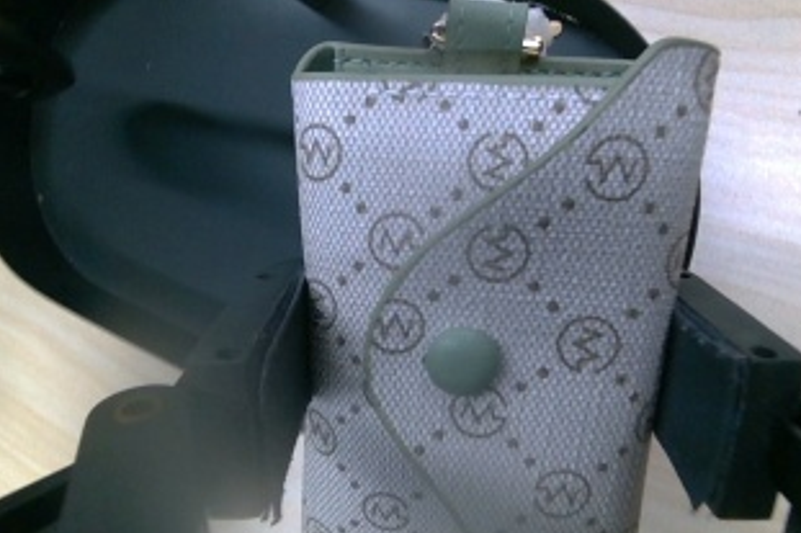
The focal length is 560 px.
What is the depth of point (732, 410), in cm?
6.8
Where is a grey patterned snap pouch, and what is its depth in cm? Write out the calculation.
Position in the image: (498, 168)
Edge pixels: (310, 287), (676, 287)
Size in the image = 676 − 310 = 366 px
True size ≈ 5.0 cm
Depth = focal length × true size / size in the image = 560 × 5.0 / 366 = 7.7 cm
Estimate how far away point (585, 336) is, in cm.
7.4
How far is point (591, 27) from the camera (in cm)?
16.4
